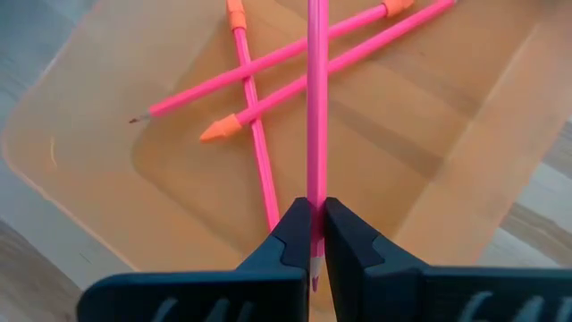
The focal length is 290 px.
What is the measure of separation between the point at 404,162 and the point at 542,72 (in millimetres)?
98

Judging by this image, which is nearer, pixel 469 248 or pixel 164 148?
pixel 469 248

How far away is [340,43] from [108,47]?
0.532 ft

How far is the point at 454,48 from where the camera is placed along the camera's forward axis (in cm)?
17.6

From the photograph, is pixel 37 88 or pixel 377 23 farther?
pixel 37 88

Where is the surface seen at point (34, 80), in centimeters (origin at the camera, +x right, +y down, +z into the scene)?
(-18.6, -5.9, 20.6)

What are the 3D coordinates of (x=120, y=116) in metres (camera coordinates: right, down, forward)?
(-0.117, -0.031, 0.196)

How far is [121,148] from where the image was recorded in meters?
0.19

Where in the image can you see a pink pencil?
(315, 116)

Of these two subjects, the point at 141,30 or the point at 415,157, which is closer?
the point at 415,157

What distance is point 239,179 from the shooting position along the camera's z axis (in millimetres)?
180

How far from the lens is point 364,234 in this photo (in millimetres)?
76

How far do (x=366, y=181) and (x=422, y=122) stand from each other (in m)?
0.05

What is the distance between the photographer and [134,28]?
20.3 centimetres

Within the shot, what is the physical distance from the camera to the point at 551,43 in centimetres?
17.1

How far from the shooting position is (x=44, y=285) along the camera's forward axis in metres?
0.18

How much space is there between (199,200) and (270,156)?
0.05 m

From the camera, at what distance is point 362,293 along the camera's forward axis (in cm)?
6.1
